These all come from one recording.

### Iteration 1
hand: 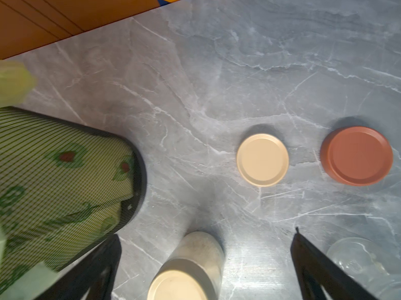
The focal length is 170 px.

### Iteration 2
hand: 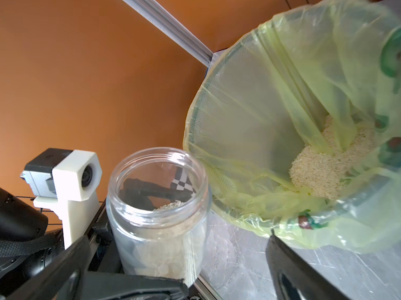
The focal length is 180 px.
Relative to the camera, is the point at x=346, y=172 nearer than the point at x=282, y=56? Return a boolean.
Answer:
false
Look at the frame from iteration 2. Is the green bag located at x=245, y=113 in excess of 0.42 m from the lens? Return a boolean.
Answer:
false
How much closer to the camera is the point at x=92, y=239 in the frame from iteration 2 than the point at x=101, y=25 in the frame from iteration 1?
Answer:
0.256 m
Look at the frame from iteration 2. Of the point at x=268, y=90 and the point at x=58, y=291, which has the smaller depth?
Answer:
the point at x=58, y=291
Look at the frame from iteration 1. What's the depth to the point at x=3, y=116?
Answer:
0.170 m
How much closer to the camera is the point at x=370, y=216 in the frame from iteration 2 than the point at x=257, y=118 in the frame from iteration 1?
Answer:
0.146 m
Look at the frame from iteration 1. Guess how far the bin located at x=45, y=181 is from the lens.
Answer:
0.177 m
